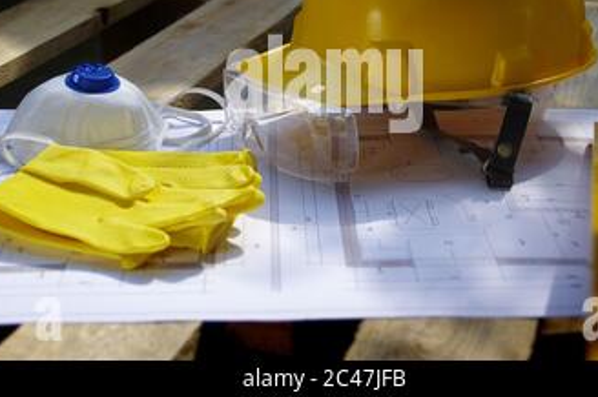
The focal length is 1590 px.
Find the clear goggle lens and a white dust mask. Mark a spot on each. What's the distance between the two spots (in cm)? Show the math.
Clear goggle lens: pixel (292, 130), depth ≈ 123.3 cm
White dust mask: pixel (99, 117), depth ≈ 118.8 cm
Difference across the image ≈ 14.4 cm
Depth difference = 123.3 - 118.8 = 4.5 cm
Total distance = √(difference across the image² + depth difference²) = √(14.4² + 4.5²) = 15.1 cm
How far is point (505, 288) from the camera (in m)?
1.041
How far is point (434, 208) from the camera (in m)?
1.152
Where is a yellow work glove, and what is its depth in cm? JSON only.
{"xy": [121, 201], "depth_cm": 110.5}
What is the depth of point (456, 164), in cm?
122.9
